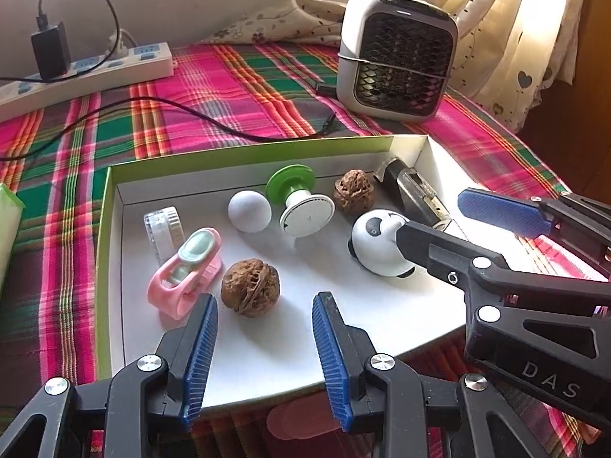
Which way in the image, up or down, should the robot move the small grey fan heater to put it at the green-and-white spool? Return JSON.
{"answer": "down"}
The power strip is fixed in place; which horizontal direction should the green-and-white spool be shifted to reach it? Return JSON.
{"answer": "left"}
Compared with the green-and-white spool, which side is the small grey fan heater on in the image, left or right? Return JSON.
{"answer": "right"}
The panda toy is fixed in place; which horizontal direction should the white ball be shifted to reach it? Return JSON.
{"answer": "right"}
